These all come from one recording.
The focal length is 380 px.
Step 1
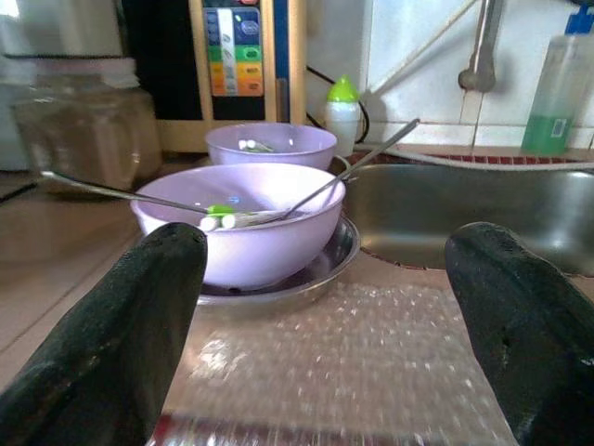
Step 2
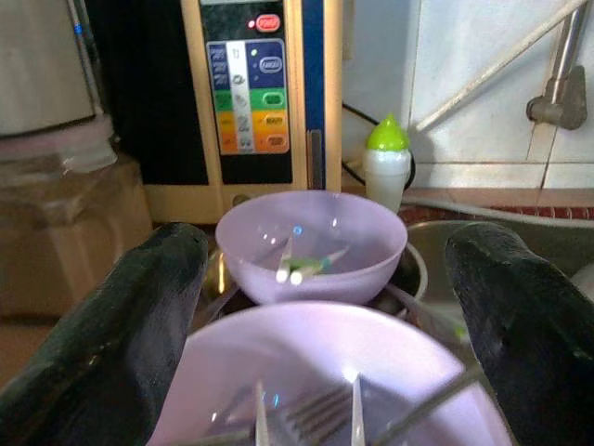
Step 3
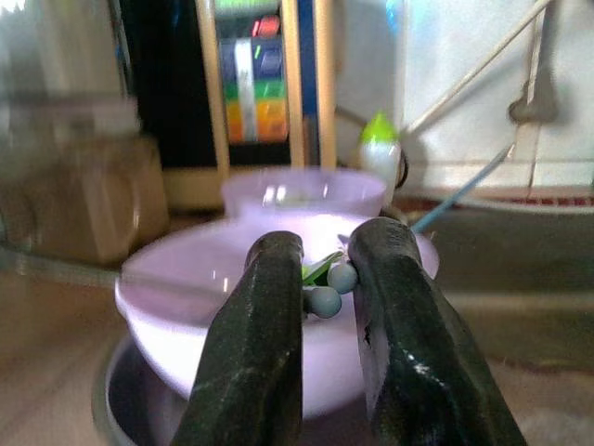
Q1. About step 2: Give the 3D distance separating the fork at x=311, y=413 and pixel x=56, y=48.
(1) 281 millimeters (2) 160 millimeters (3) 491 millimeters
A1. (1)

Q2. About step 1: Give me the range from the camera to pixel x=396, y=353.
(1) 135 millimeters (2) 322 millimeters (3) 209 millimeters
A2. (3)

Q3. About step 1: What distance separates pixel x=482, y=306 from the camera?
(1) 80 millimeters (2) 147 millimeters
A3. (1)

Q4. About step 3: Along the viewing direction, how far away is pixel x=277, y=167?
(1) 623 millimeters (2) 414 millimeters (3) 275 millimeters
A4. (2)

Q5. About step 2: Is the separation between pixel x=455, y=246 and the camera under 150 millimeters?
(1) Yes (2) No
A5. (1)

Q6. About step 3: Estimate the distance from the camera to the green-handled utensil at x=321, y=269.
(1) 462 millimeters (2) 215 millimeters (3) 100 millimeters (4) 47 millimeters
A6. (3)

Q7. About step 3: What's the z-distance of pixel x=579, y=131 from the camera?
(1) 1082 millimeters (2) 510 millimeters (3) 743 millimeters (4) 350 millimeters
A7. (2)

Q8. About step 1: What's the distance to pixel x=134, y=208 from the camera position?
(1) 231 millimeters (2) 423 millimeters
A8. (1)

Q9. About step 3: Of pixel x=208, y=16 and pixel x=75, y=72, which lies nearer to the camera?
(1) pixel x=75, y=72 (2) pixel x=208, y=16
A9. (1)

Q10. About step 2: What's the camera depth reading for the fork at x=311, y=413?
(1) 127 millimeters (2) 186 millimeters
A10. (2)

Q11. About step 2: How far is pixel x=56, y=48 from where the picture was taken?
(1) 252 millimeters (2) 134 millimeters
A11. (1)

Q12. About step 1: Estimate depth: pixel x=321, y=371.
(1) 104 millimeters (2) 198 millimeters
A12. (2)

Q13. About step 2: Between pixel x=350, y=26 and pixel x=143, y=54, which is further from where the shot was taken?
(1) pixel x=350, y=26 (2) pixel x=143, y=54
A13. (1)

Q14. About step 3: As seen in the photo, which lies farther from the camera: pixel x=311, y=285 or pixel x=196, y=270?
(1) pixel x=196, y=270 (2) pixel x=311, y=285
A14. (1)

